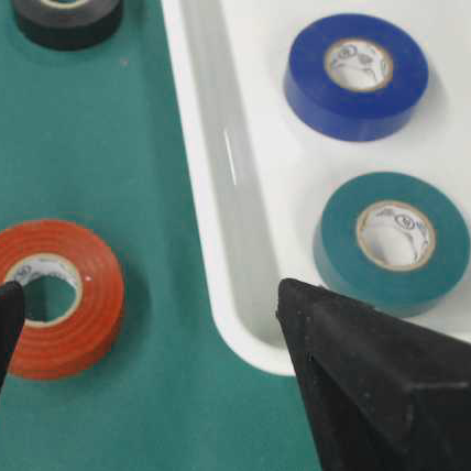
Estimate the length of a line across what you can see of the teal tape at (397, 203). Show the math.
True size ≈ 6.8 cm
Edge pixels: (324, 212), (464, 272)
Apparent size = √((464 − 324)² + (272 − 212)²) = 152 px
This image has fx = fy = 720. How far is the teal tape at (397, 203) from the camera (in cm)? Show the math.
Distance = focal length × true size / apparent size = 720 × 6.8 / 152 = 32.2 cm
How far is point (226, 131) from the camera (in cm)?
38.1
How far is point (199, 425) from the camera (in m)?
0.312
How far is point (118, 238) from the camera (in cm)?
35.2
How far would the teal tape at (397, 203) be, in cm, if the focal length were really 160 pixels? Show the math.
Distance = focal length × true size / apparent size = 160 × 6.8 / 152 = 7.2 cm
